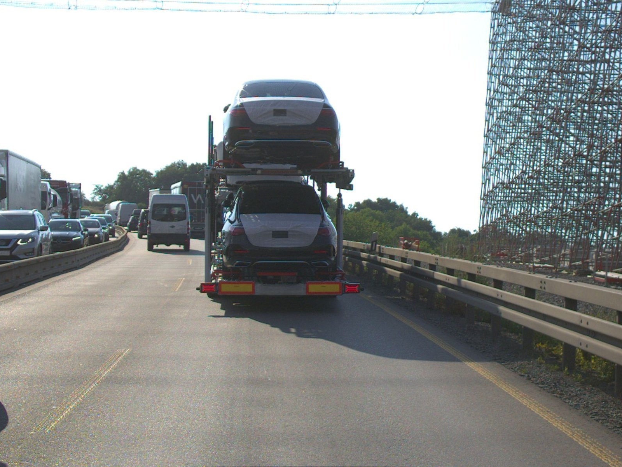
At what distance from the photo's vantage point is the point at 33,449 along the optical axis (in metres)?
8.72

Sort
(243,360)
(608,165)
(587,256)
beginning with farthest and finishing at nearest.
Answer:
(587,256) → (608,165) → (243,360)

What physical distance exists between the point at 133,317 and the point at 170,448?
11.0 meters

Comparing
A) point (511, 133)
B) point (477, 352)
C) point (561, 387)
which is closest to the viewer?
point (561, 387)

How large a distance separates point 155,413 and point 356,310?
10862 mm

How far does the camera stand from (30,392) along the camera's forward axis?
37.2ft

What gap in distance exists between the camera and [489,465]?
8310 millimetres

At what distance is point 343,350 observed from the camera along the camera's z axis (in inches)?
606

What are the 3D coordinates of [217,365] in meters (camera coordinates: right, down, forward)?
(-0.96, 1.34, 13.63)

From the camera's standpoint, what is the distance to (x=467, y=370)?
1342 centimetres

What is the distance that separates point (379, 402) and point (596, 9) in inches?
1538

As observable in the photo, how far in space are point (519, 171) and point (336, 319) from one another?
53.1m

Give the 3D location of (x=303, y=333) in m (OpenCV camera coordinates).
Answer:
(-0.09, 1.29, 17.28)

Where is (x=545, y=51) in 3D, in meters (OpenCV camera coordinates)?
(10.98, -8.44, 62.40)

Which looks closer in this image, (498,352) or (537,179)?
(498,352)

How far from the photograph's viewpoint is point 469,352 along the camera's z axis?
15.2 m

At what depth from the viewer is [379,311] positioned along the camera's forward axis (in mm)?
21304

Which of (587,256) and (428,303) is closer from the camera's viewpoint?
(428,303)

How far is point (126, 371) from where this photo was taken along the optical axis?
13038mm

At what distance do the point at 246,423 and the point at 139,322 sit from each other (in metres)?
9.25

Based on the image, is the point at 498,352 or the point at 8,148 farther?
the point at 8,148

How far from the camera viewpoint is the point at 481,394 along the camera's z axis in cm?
1162

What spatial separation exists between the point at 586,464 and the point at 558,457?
19 centimetres
